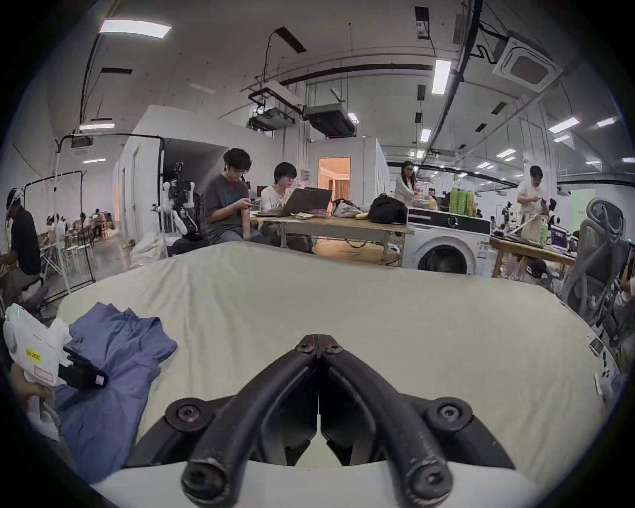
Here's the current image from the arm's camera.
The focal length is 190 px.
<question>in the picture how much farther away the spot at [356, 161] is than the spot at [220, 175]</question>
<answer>4.17 metres</answer>
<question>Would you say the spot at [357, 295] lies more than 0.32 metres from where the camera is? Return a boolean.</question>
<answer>true</answer>
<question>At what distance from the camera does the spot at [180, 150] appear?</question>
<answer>3.42 metres</answer>
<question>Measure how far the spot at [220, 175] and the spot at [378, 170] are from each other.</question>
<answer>5.73 metres</answer>
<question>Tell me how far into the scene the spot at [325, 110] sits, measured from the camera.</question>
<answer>4.07 metres</answer>
